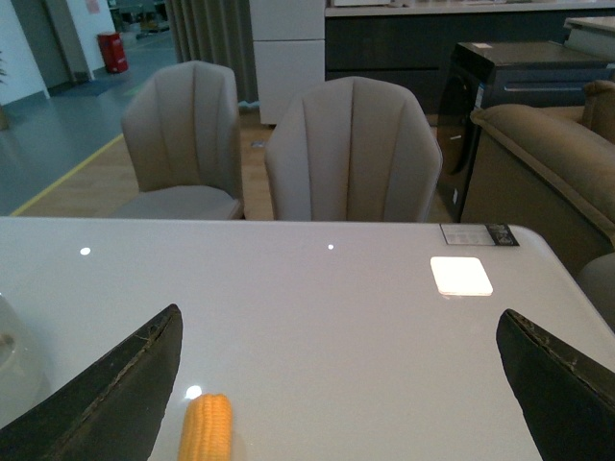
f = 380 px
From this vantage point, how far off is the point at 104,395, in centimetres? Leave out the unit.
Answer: 6.8
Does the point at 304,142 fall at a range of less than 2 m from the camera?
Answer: Yes.
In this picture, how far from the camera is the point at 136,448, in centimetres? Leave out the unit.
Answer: 7.9
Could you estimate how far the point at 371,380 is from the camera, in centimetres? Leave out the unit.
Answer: 48.9
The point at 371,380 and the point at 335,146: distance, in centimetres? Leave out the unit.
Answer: 68.7
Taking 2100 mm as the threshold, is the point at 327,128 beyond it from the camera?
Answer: No.
